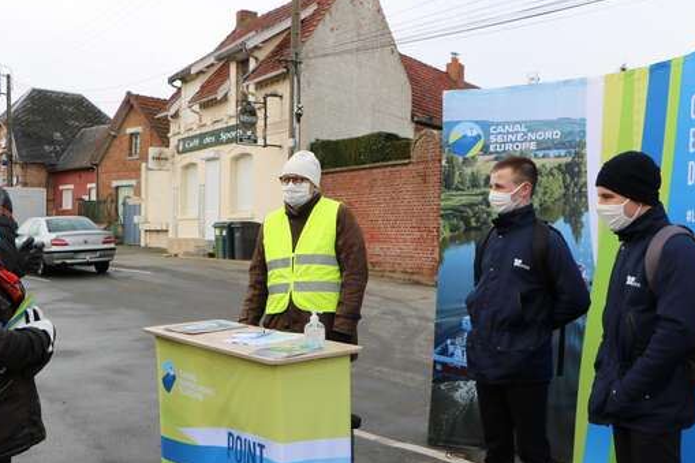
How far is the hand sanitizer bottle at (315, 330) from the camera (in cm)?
320.3
